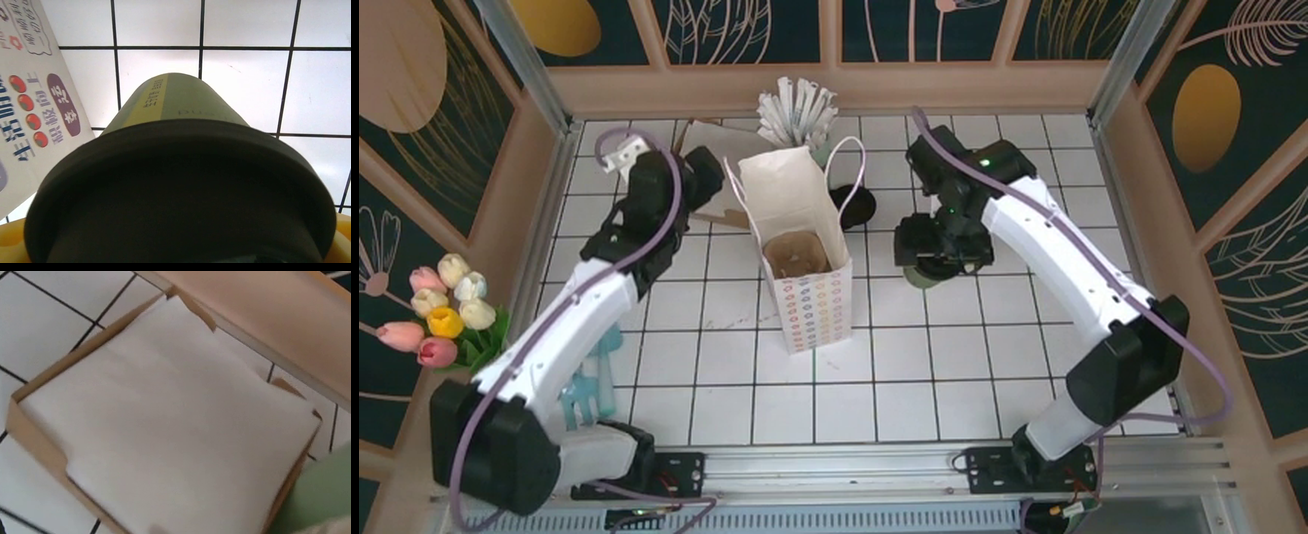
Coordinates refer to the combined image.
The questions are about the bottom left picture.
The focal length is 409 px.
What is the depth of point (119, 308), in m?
0.443
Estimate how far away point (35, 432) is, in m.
0.292
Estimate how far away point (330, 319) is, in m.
0.485
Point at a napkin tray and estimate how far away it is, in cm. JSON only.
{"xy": [170, 427], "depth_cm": 34.4}
